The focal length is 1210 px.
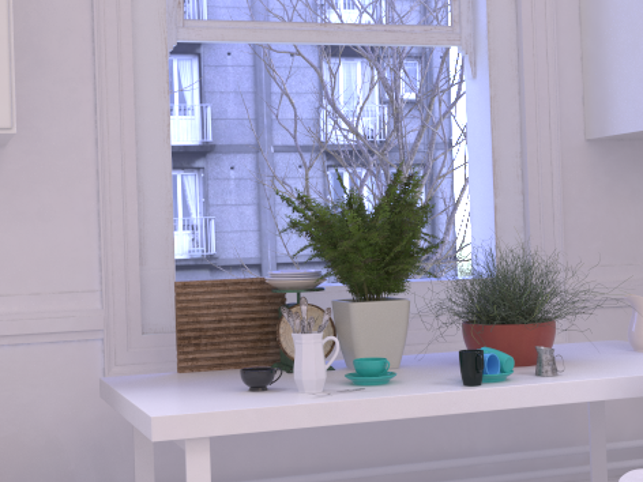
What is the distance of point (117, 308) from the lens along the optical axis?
133 inches

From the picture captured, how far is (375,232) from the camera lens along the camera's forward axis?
2976mm

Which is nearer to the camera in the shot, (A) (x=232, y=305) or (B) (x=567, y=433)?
(A) (x=232, y=305)

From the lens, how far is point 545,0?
3806mm

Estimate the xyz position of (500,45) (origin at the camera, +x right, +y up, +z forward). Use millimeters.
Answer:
(568, 620, 3804)

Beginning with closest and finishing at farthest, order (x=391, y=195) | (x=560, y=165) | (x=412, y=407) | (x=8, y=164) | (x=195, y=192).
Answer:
1. (x=412, y=407)
2. (x=391, y=195)
3. (x=8, y=164)
4. (x=560, y=165)
5. (x=195, y=192)

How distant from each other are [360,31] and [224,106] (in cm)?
323

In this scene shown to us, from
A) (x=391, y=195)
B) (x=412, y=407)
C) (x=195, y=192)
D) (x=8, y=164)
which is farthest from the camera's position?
(x=195, y=192)

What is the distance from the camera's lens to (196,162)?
6.87m

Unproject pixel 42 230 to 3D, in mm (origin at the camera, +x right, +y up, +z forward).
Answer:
(-763, 29, 3327)

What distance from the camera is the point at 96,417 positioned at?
337cm

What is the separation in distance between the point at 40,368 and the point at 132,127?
713 millimetres

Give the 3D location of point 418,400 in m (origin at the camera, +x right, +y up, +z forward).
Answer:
(0.21, -0.34, 2.58)

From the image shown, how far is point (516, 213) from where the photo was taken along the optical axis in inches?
150

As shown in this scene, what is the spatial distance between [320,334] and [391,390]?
7.8 inches

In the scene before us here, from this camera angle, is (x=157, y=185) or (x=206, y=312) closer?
(x=206, y=312)

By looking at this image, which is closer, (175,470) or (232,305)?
(232,305)

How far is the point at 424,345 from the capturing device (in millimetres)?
3672

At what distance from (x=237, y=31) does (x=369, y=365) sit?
1328 millimetres

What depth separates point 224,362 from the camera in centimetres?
316

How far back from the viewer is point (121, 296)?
11.1 feet

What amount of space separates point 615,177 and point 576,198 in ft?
0.51

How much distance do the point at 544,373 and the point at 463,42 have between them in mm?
1443
